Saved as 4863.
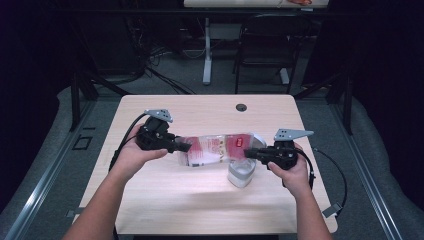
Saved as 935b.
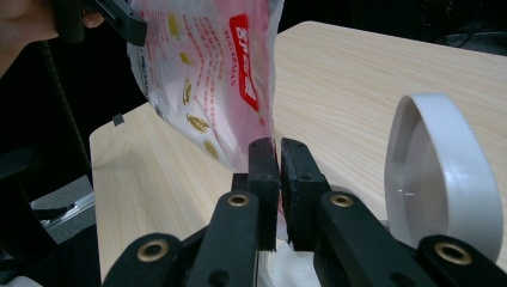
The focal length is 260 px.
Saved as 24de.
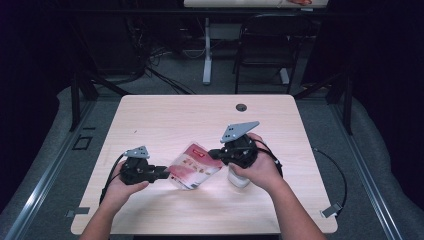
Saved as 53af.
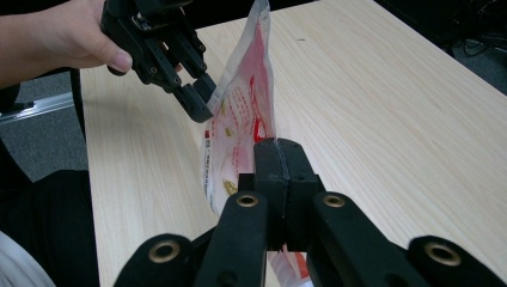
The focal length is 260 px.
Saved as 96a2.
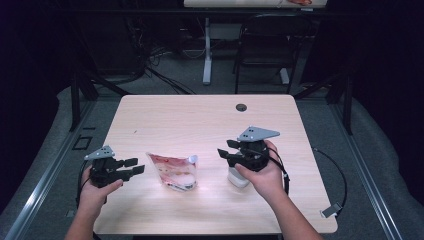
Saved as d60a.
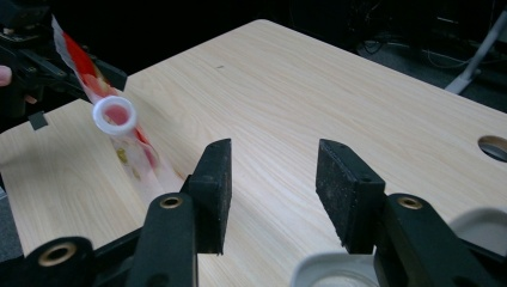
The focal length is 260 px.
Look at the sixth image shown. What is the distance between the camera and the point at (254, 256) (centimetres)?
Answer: 27.0 cm.
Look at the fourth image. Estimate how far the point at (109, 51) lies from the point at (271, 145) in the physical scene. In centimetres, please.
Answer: 20.2 cm.
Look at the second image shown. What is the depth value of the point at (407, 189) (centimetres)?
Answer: 13.9 cm.
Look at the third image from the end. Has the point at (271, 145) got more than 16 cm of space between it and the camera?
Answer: No.
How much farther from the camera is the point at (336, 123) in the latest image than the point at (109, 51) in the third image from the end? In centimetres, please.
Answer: 16.3 cm.
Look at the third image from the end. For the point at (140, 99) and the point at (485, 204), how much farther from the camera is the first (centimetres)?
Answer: 9.1 cm.
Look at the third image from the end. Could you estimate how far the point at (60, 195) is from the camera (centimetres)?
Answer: 37.4 cm.
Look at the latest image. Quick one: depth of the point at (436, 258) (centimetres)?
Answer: 5.1 cm.
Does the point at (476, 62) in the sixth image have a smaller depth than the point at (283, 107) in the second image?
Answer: No.
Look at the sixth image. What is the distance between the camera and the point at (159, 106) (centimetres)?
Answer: 44.3 cm.
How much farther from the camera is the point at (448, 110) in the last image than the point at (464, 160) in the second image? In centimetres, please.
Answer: 32.8 cm.
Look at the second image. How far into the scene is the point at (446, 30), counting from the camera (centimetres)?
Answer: 149.5 cm.
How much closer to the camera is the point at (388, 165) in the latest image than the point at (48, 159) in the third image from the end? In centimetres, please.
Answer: 69.6 cm.
